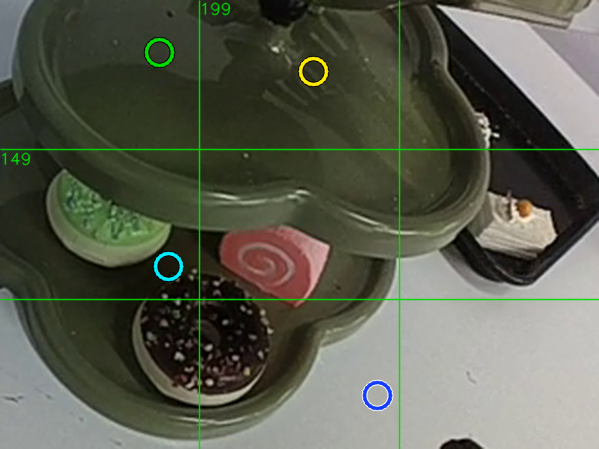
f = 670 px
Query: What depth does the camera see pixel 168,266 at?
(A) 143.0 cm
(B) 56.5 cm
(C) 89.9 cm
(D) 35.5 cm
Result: D
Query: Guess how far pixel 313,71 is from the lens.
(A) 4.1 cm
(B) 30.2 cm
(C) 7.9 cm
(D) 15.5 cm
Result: B
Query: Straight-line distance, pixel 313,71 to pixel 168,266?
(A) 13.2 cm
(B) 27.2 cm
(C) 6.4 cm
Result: A
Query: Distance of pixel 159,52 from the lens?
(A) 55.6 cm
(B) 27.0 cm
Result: B
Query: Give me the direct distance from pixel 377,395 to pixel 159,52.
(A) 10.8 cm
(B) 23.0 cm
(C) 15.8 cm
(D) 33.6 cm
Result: B
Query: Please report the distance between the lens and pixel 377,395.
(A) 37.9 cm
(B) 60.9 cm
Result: A
